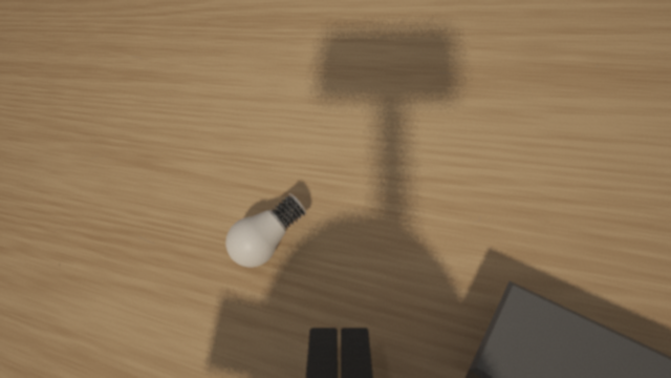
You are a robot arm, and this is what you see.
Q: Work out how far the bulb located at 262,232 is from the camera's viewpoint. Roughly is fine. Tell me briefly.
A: Approximately 16 cm.
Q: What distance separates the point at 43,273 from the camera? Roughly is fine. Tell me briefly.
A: About 19 cm from the camera.
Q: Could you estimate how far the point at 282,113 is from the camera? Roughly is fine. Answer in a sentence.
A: Its depth is about 21 cm.
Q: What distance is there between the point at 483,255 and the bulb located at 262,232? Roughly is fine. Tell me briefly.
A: About 9 cm apart.
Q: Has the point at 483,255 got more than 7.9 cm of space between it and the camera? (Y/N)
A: Y
